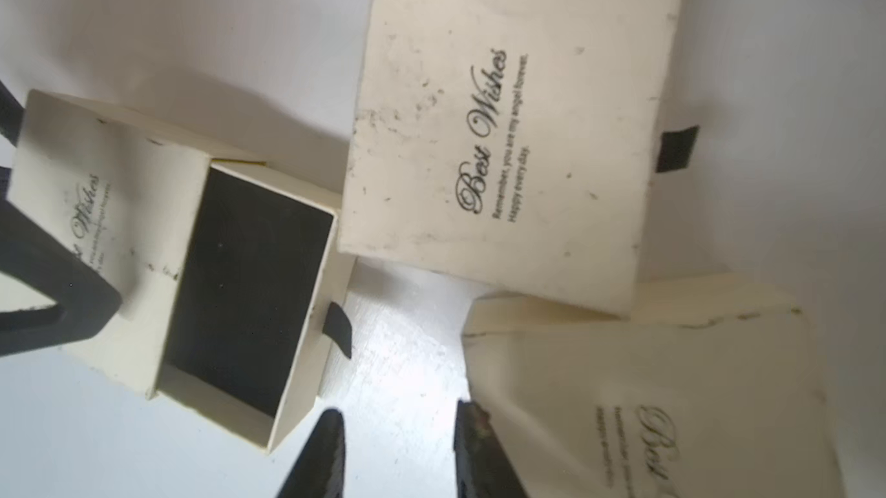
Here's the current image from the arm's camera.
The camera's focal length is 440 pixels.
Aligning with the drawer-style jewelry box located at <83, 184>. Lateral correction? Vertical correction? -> Jog 10.1cm to the left and 2.5cm up.
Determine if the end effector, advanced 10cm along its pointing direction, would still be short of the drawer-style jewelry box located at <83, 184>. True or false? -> False.
